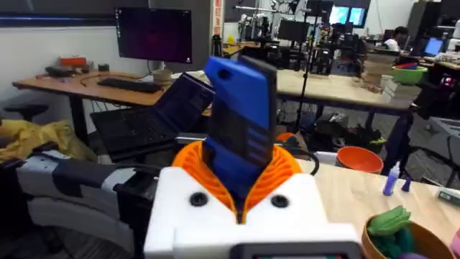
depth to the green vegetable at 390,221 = 48.9 cm.
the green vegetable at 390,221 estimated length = 8.4 cm.
